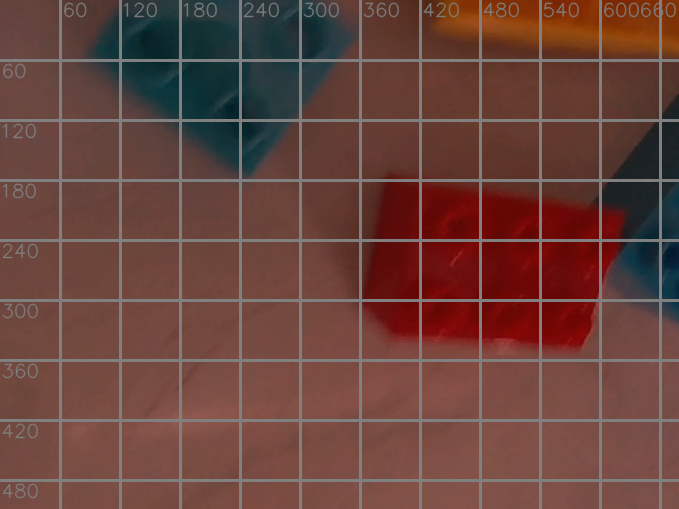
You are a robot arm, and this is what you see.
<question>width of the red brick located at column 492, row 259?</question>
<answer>around 0.030 metres</answer>
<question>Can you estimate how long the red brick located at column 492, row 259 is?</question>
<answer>around 0.050 metres</answer>
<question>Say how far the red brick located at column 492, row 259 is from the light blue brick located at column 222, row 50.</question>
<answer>around 0.064 metres</answer>
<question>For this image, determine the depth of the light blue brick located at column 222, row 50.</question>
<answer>around 0.093 metres</answer>
